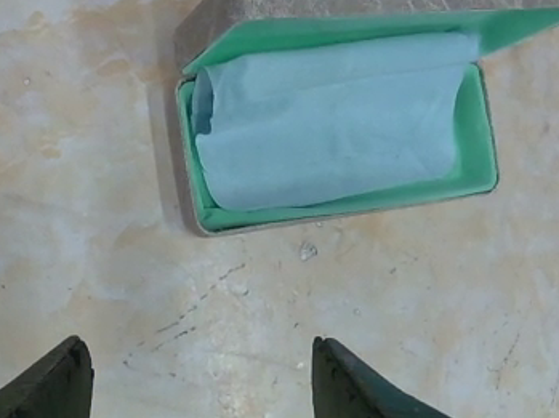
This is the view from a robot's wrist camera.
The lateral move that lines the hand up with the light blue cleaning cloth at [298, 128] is 4.2 cm to the right.
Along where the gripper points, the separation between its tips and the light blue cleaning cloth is 14.9 cm.
